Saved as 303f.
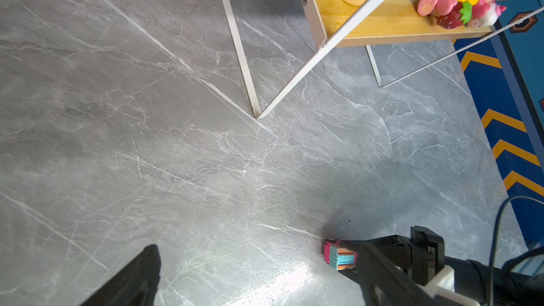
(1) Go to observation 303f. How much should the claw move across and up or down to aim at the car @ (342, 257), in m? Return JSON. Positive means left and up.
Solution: {"left_m": -0.108, "up_m": -0.158}
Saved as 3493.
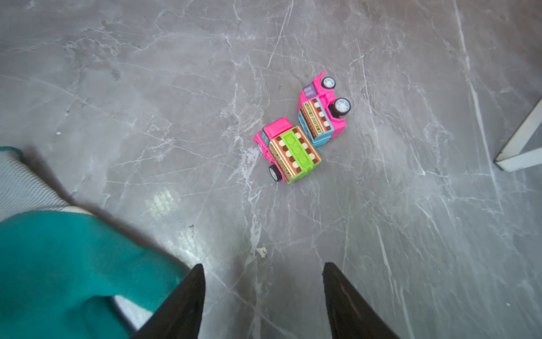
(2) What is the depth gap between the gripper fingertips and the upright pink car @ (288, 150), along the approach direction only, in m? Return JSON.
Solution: {"answer_m": 0.055}
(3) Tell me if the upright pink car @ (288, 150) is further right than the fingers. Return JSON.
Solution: {"answer": true}
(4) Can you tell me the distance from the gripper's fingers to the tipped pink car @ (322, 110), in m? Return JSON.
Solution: {"answer_m": 0.113}
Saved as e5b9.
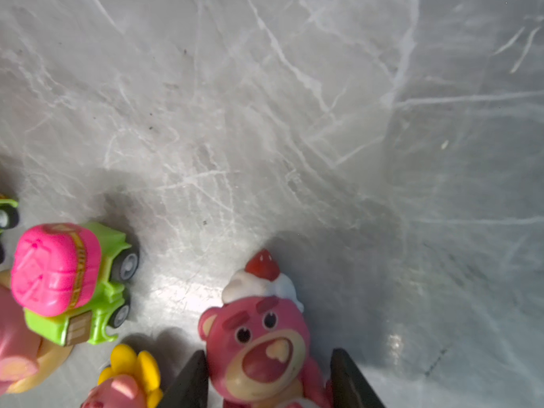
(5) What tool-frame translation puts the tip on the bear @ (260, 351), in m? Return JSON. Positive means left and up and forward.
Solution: {"left_m": 0.002, "up_m": 0.014, "forward_m": -0.007}
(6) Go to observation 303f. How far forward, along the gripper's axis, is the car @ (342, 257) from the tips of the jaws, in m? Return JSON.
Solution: {"answer_m": 0.109}
